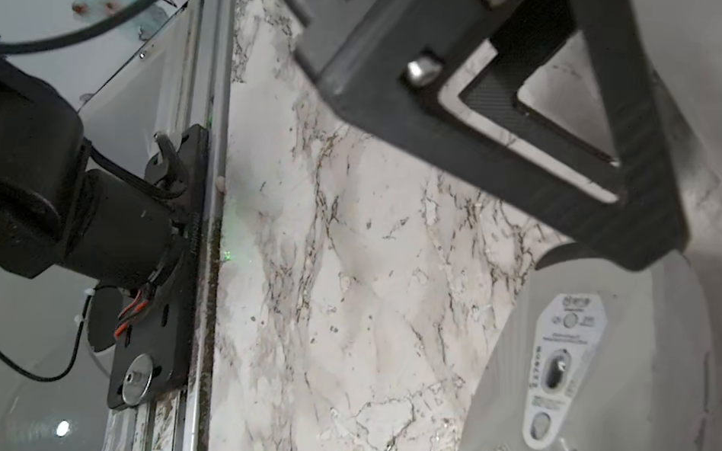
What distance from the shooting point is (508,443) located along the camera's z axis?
0.127 metres

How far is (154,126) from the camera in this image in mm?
499

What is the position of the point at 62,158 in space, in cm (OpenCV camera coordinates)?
(-16.4, -3.4, 30.4)

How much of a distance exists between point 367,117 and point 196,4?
51.8 centimetres

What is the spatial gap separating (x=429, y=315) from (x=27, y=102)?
0.245 m

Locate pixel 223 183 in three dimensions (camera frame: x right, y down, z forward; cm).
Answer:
(-9.9, -2.8, 39.2)

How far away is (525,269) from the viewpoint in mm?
206

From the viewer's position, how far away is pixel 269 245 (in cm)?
32.6

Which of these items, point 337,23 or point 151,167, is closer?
point 337,23

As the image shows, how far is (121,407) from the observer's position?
0.341 metres

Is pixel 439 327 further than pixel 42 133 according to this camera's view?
No

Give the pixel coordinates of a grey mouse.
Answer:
(586, 423)

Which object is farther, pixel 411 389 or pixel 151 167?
pixel 151 167

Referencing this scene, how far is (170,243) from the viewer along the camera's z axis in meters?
0.360

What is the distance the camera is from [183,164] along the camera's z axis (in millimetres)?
413

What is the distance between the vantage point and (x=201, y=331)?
0.330 metres

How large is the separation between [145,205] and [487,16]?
30.7cm

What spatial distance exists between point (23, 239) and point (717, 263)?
1.090 feet
